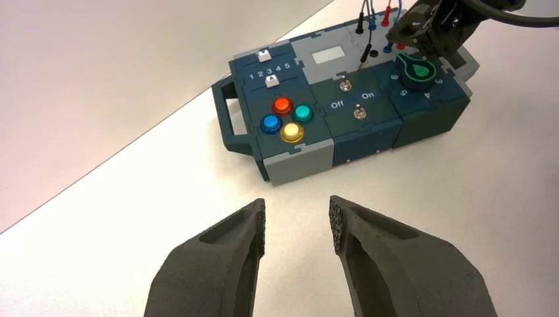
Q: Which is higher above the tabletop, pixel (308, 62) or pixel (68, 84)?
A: pixel (68, 84)
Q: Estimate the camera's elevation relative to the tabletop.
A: 0.430 metres
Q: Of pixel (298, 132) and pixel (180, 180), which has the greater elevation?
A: pixel (298, 132)
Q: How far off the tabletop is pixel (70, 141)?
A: 0.079 metres
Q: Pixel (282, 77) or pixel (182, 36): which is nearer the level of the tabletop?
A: pixel (282, 77)
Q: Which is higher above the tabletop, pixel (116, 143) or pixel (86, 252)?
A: pixel (116, 143)
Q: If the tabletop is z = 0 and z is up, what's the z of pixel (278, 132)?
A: 0.087 metres
